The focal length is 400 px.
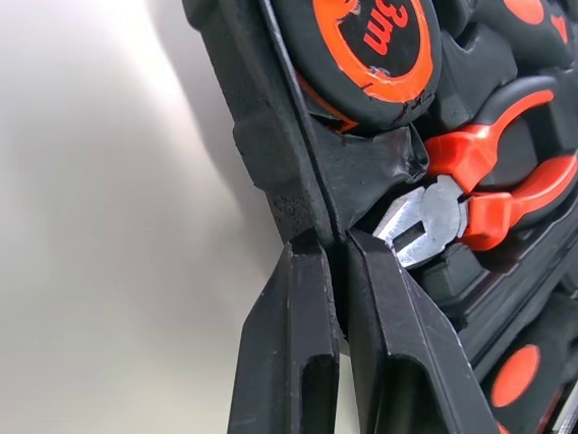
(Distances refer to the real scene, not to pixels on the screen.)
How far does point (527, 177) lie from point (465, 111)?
4.7cm

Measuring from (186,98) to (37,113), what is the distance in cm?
3.8

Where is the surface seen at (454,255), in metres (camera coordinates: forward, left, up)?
(0.119, -0.050, -0.012)

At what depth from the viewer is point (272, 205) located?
0.101 meters

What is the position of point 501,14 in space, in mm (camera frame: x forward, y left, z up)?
(135, -73, 70)

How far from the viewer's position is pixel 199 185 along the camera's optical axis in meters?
0.115

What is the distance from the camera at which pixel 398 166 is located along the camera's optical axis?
0.359ft

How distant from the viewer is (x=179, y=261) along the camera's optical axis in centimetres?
10.8

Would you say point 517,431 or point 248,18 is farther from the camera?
point 517,431

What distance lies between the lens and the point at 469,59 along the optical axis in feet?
0.421

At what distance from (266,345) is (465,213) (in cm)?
8.7

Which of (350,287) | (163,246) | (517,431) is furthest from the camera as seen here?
(517,431)

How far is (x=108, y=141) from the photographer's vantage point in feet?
0.343

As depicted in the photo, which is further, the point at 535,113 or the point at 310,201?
the point at 535,113

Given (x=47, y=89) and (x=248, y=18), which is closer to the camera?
(x=248, y=18)

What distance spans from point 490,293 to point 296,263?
7.8 centimetres

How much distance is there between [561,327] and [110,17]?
0.191 m

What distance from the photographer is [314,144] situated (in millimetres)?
86

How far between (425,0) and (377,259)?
77 mm

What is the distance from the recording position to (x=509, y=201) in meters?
0.130

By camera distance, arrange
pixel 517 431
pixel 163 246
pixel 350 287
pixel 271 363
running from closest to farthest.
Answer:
pixel 271 363, pixel 350 287, pixel 163 246, pixel 517 431

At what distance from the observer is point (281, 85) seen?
0.084 metres

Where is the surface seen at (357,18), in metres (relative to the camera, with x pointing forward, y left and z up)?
(0.094, -0.016, 0.047)
